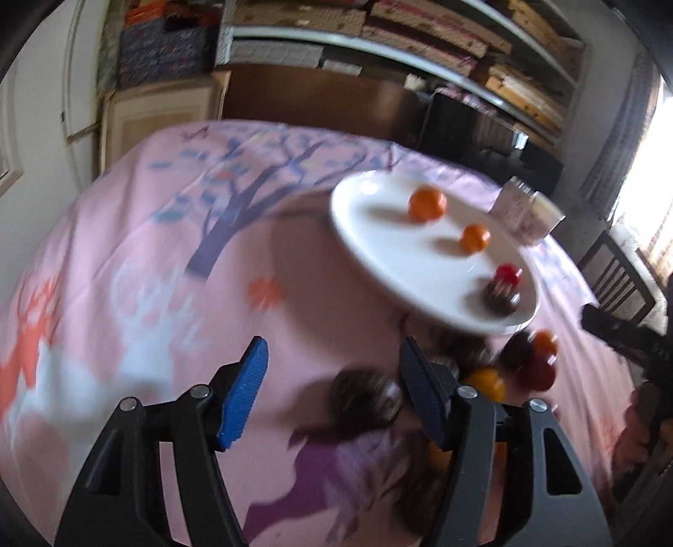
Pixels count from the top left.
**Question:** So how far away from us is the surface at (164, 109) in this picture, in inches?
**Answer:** About 29.5 inches from the camera.

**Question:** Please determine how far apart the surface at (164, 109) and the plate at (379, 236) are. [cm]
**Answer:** The distance is about 112.3 centimeters.

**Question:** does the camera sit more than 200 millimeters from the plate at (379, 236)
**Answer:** yes

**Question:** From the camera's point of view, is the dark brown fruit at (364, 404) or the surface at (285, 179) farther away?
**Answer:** The surface at (285, 179), it's more distant.

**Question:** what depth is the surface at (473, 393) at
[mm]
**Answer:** The camera is 69 millimeters from the surface at (473, 393).

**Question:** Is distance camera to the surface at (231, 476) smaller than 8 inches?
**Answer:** yes

